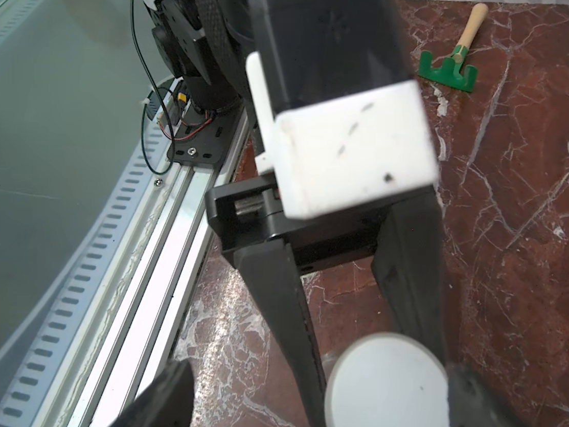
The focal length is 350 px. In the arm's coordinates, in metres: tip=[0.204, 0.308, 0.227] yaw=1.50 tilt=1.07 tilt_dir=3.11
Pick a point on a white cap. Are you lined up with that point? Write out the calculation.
White cap: pixel (387, 415)
Going straight down, the gripper lands at: (321, 384)
Error right in the image ≈ 0.020 m
Error up in the image ≈ -0.008 m
Image right, in the arm's axes = (cos(yaw), sin(yaw)) = (cos(1.50), sin(1.50)) = (0.071, 0.997)
Image up, in the arm's axes = (-sin(yaw), cos(yaw)) = (-0.997, 0.071)
Move = error right × image right + error up × image up = 0.020 × (0.071, 0.997) + (-0.008) × (-0.997, 0.071) = (0.009, 0.019) m
Target = tip + move = (0.204, 0.308) + (0.009, 0.019) = (0.213, 0.327) m
Length of the move = √(0.009² + 0.019²) = 0.021 m
Lined up (within 0.02 m)? 0.021 ≥ 0.02, so no
